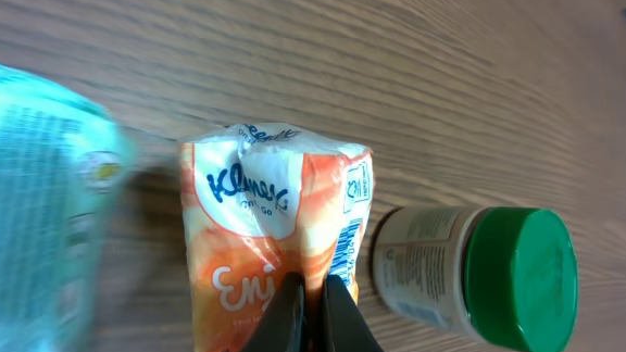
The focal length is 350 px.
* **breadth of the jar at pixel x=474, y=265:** 5.9 cm
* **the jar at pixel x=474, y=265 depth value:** 15.5 cm
